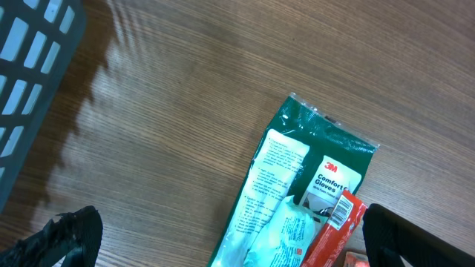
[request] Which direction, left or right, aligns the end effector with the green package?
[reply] That's right.
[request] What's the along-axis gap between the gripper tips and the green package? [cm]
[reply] The green package is 16.1 cm ahead.
